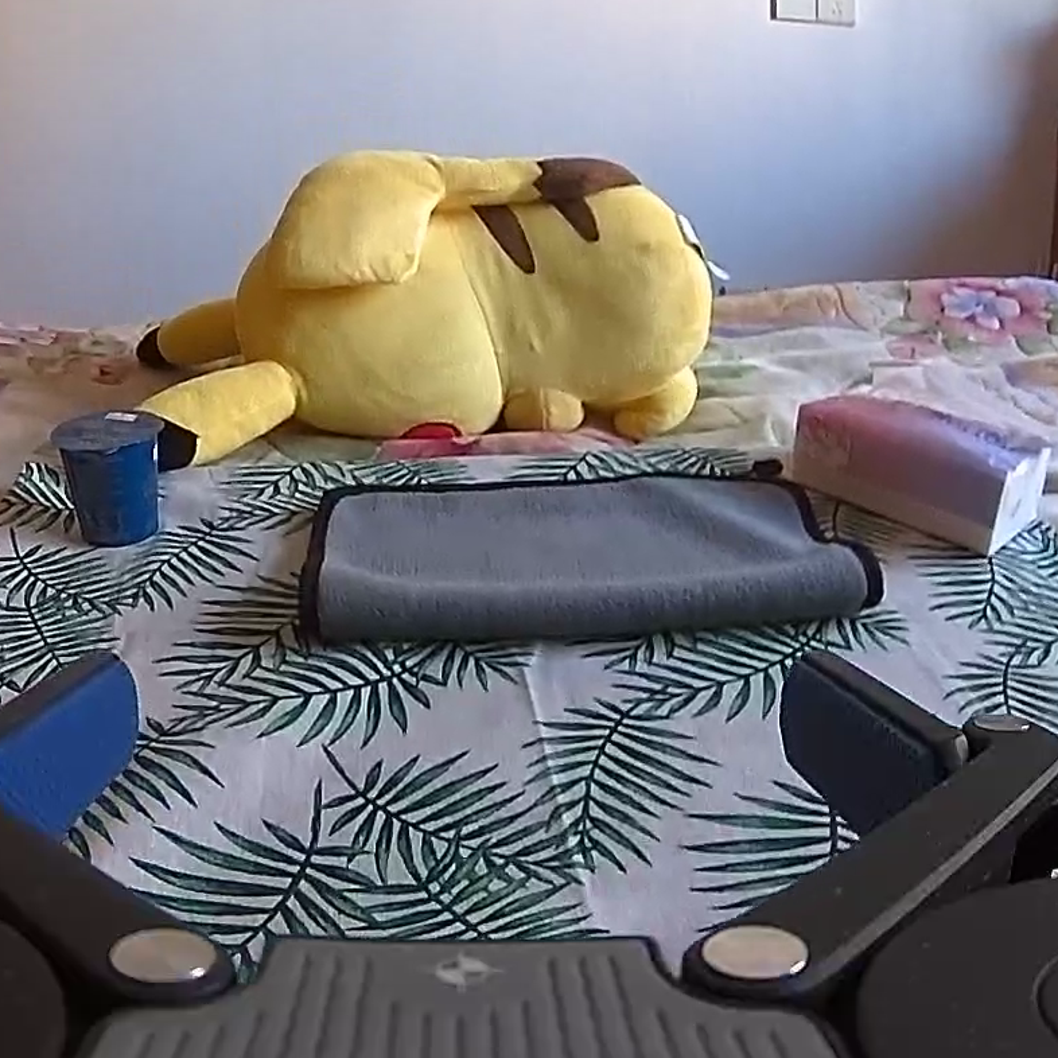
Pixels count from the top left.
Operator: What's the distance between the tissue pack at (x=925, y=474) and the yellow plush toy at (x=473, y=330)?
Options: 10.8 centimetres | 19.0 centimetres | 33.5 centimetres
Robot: 33.5 centimetres
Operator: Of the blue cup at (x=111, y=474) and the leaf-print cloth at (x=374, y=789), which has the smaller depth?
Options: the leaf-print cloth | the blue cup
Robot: the leaf-print cloth
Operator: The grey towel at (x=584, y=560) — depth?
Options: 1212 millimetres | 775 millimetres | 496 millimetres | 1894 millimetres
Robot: 496 millimetres
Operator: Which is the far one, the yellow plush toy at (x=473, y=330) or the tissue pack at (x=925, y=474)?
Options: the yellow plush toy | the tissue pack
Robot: the yellow plush toy
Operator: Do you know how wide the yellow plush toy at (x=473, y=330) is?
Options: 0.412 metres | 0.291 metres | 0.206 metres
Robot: 0.206 metres
